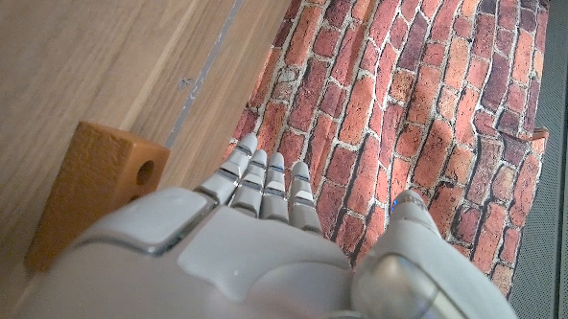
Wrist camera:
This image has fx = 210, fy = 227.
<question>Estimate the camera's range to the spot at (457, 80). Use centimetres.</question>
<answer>Somewhere near 61.8 centimetres.</answer>
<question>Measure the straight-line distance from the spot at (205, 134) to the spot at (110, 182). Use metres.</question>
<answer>The distance is about 0.235 metres.</answer>
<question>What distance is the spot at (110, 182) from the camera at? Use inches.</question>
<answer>Around 6.0 inches.</answer>
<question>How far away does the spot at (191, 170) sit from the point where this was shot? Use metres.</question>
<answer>About 0.374 metres from the camera.</answer>
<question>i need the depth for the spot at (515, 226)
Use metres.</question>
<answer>That's 0.545 metres.</answer>
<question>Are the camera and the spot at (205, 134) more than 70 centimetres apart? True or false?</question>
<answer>False.</answer>
